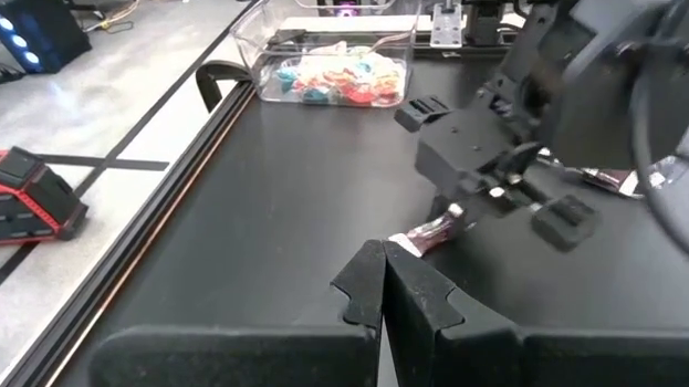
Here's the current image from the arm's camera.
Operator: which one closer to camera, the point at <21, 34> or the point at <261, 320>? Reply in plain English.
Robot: Between the point at <21, 34> and the point at <261, 320>, the one closer to the camera is the point at <261, 320>.
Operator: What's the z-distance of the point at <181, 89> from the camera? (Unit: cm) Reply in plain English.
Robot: In this image, the depth of the point at <181, 89> is roughly 238.5 cm.
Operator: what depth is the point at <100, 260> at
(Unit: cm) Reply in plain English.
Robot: The point at <100, 260> has a depth from the camera of 35.7 cm.
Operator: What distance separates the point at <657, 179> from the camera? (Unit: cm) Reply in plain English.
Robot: The point at <657, 179> lies at roughly 37.0 cm from the camera.
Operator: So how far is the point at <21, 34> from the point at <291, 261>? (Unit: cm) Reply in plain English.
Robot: The estimated distance from the point at <291, 261> to the point at <21, 34> is 338.6 cm.
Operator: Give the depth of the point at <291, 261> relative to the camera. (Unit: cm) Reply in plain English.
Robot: The distance between the camera and the point at <291, 261> comes out to 35.0 cm.
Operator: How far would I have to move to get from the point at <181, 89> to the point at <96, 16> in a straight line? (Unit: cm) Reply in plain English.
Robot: distance from the point at <181, 89> to the point at <96, 16> is roughly 192.3 cm
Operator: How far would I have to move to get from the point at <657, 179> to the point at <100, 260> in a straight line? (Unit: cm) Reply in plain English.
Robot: The point at <100, 260> lies at a distance from the point at <657, 179> of about 58.1 cm.
